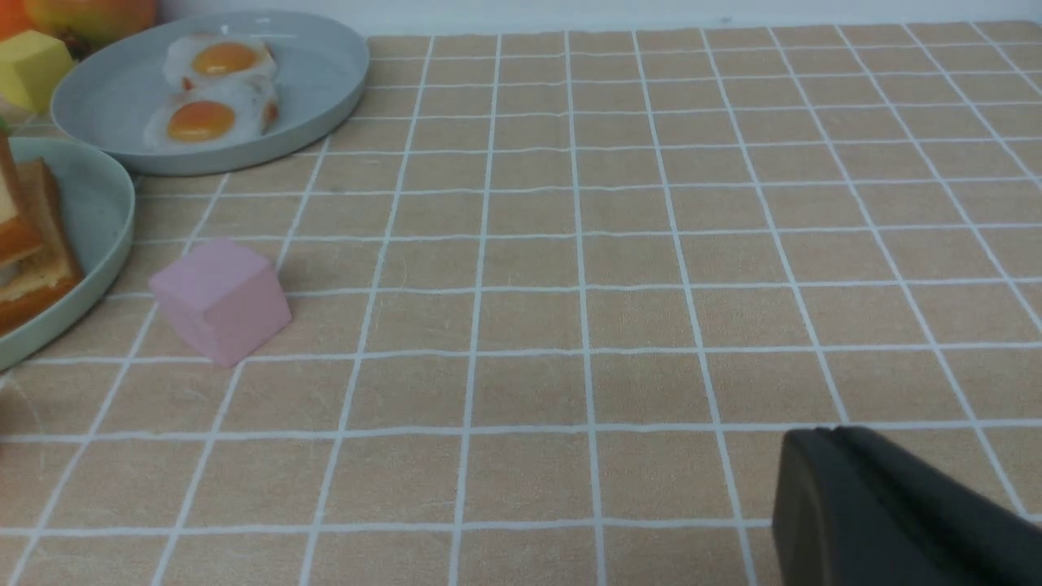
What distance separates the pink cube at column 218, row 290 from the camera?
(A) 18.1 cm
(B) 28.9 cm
B
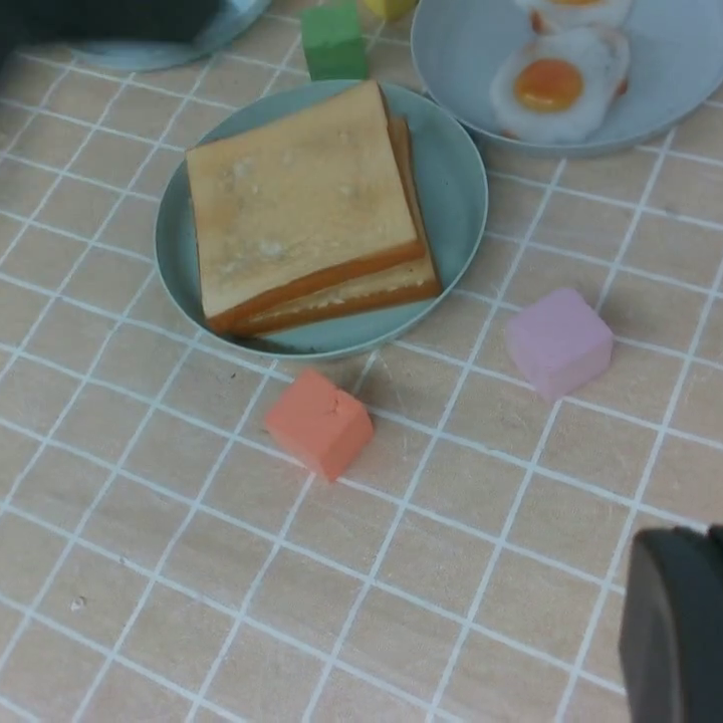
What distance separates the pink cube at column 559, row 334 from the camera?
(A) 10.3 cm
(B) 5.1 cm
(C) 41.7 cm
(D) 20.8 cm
C
